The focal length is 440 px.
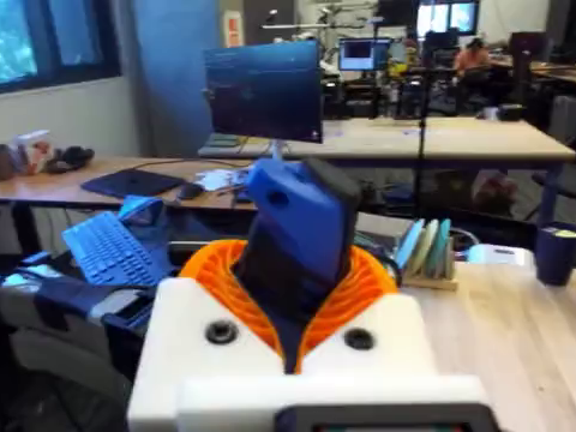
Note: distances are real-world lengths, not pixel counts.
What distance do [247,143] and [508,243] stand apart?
1.291 metres

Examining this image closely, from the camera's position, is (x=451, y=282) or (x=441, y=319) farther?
(x=451, y=282)

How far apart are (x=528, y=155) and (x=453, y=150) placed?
0.316 metres

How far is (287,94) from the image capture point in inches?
63.00

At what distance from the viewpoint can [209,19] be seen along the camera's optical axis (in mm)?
3098

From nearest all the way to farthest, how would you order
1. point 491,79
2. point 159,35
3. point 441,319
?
point 441,319, point 159,35, point 491,79

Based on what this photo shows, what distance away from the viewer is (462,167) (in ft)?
6.623

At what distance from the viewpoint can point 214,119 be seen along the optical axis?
188.5 cm

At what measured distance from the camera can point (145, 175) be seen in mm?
1845

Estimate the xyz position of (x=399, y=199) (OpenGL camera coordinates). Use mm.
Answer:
(711, 105, -2826)

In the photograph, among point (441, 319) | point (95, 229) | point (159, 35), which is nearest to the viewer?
point (441, 319)

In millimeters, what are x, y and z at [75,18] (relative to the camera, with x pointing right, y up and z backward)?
(-1348, 1252, -2739)

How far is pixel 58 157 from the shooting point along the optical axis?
2.069 m

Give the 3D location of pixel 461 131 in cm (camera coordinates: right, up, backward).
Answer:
(93.6, 45.8, -237.7)

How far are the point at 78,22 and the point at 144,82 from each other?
26.86 inches

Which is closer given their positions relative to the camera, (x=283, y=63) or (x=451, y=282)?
(x=451, y=282)

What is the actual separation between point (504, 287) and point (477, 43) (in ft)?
15.490

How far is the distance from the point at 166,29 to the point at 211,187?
208.7 centimetres

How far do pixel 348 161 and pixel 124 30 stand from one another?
85.47 inches

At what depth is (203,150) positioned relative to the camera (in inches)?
86.88

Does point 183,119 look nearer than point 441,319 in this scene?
No

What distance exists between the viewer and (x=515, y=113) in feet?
8.302

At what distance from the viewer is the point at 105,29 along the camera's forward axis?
9.851 ft
